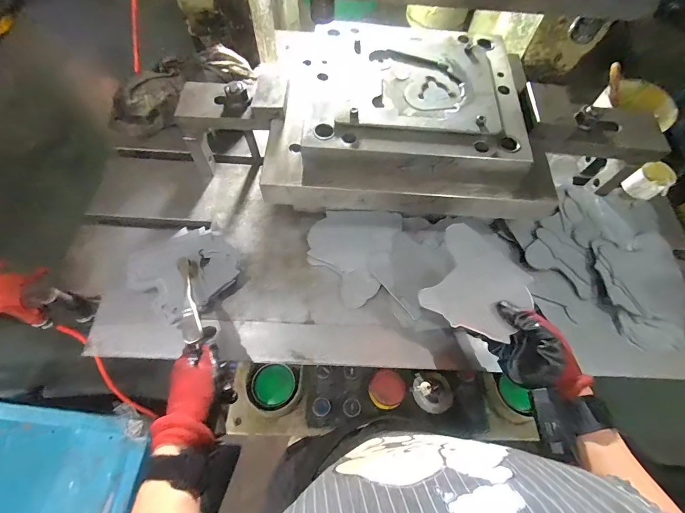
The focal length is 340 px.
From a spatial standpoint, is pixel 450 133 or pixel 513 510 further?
pixel 450 133

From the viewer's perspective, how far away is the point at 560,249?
0.61 meters

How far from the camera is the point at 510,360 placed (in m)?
0.42

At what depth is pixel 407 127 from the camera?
1.581 feet

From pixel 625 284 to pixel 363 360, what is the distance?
45.7 cm

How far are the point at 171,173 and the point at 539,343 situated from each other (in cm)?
69.3

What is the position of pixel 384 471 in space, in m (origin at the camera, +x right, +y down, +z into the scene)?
(0.033, 0.165, 0.262)

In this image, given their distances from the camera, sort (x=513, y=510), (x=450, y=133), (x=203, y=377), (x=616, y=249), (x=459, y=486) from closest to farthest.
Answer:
(x=513, y=510), (x=459, y=486), (x=203, y=377), (x=450, y=133), (x=616, y=249)

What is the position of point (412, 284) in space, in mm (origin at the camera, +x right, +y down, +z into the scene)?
(115, 45, 560)

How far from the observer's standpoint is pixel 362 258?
1.919 feet

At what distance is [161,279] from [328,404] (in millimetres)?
346

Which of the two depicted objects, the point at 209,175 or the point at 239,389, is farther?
the point at 209,175

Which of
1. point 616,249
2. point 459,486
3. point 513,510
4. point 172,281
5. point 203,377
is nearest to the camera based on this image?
point 513,510

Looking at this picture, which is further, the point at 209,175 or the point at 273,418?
the point at 209,175

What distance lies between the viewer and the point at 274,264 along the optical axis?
597 millimetres

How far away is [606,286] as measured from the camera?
1.909ft

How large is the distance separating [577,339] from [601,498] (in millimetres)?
415

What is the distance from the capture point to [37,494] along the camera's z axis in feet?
3.70

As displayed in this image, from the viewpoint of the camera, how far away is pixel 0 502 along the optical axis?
3.590 ft

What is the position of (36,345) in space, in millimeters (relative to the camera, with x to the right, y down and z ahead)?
(-1330, 385, 1479)

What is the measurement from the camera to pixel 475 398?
59.7cm

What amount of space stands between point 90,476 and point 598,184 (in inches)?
63.83

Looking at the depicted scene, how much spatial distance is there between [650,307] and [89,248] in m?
0.95
